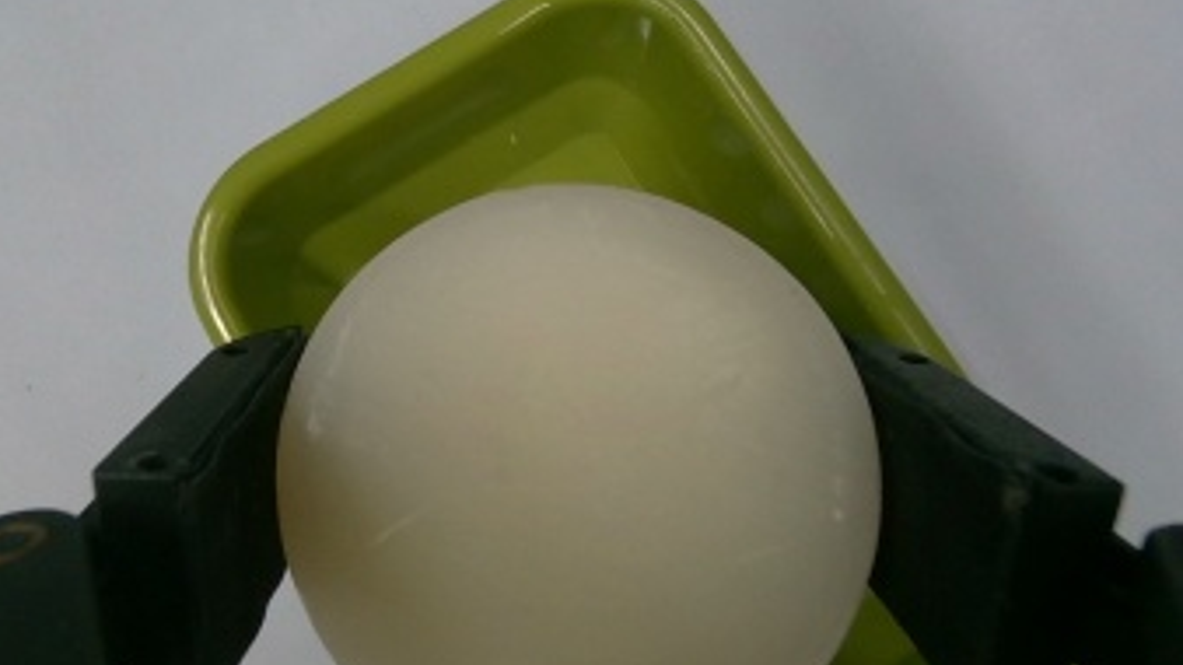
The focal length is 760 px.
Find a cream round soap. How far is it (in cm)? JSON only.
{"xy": [582, 449], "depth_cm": 7.4}
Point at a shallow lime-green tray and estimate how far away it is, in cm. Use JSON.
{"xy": [586, 85], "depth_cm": 13.9}
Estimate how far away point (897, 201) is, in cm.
14.4
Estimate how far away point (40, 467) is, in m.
0.155
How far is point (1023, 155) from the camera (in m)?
0.143
